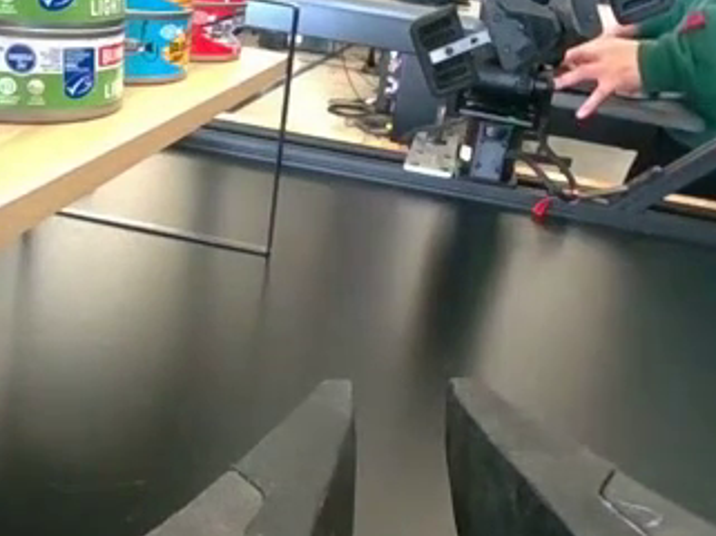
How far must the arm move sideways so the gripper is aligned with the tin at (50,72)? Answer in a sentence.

My estimate is 11.4 centimetres to the left.

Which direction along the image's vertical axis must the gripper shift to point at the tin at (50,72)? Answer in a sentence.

The gripper should go up.

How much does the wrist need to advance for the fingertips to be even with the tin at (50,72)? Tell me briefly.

Approx. 17.4 centimetres.

